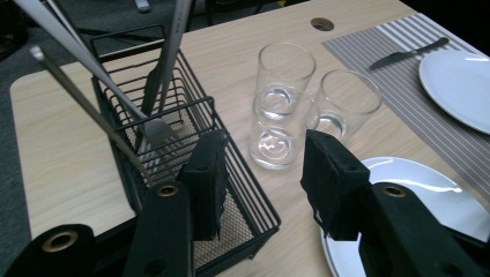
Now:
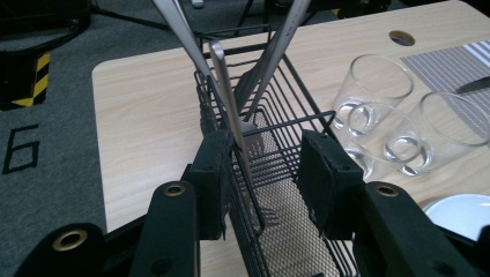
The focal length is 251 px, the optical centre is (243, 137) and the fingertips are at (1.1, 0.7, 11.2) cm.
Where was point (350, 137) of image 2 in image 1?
[273, 121]
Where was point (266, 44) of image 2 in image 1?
[162, 42]
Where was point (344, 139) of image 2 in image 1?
[266, 123]
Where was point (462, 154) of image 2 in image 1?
[361, 122]
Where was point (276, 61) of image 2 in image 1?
[173, 58]
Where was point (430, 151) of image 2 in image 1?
[344, 124]
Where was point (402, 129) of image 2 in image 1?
[314, 107]
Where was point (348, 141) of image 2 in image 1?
[269, 125]
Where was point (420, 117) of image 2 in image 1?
[323, 94]
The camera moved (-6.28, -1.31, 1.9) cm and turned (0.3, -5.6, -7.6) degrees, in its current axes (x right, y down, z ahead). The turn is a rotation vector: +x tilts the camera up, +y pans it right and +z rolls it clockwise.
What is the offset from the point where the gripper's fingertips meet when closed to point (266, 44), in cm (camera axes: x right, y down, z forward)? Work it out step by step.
Same point in image 1: (162, 42)
Lens distortion: small
Corrected for the turn = (162, 42) rotated by (-0.3, 5.6, 7.6) degrees = (201, 38)
Parallax in x = 201 - 266 = -65 px
Pixels from centre = 201 - 243 = -42 px
Depth = (focal length * move right - pixels from centre * move ahead) / parallax = (251 * (-6.28) - (-42) * 1.9) / (-65) = (-1576.28 - (-79.8)) / (-65) = -1496.48 / (-65) = 23.0 cm
Right of the camera = (x - centre x) * depth / focal length = (266 - 243) * 23.0 / 251 = 2.1 cm
Down from the camera = (y - centre y) * depth / focal length = (44 - 137) * 23.0 / 251 = -8.5 cm
From the fingertips = (right, down, depth) - fingertips = (2.1, -8.5, 23.0) - (1.1, 0.7, 11.2) = (1.0, -9.2, 11.8) cm
Between the fingers? no
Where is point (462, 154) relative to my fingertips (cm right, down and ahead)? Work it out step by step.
Same point in image 1: (361, 122)
Lens distortion: small
Corrected for the turn = (361, 122) rotated by (-0.3, 5.6, 7.6) degrees = (393, 141)
Parallax in x = 393 - 462 = -69 px
Pixels from centre = 393 - 243 = 150 px
Depth = (focal length * move right - pixels from centre * move ahead) / parallax = (251 * (-6.28) - 150 * 1.9) / (-69) = (-1576.28 - 285) / (-69) = -1861.28 / (-69) = 27.0 cm
Right of the camera: about 23.9 cm
Down from the camera: about 1.8 cm
From the fingertips = (right, down, depth) - fingertips = (23.9, 1.8, 27.0) - (1.1, 0.7, 11.2) = (22.8, 1.1, 15.8) cm
Between the fingers? no
